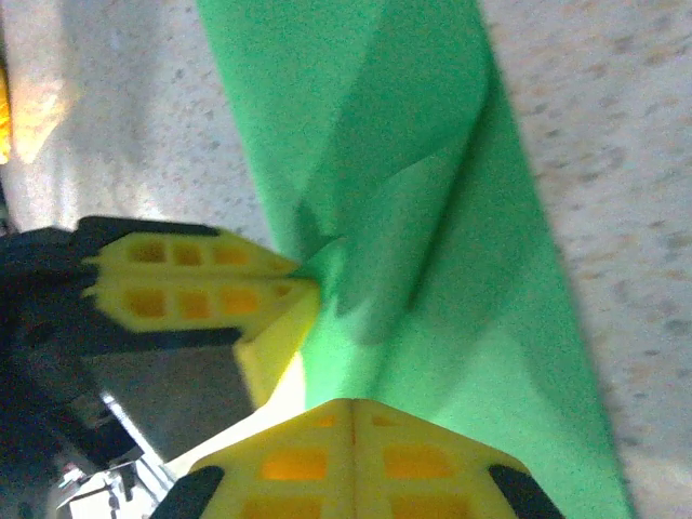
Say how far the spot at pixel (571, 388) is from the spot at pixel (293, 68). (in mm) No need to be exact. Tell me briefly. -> roughly 119mm
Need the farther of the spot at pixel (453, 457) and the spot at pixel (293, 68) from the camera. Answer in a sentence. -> That's the spot at pixel (293, 68).
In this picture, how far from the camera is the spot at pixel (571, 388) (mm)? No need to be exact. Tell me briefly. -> 94mm or so.
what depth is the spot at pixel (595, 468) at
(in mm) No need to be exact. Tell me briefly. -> Roughly 94mm.
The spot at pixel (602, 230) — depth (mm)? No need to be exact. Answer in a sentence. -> The camera is 84mm from the spot at pixel (602, 230).
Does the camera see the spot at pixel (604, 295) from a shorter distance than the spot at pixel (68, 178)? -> yes
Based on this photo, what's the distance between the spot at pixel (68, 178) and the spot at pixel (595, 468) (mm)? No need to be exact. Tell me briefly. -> Looks like 384mm.
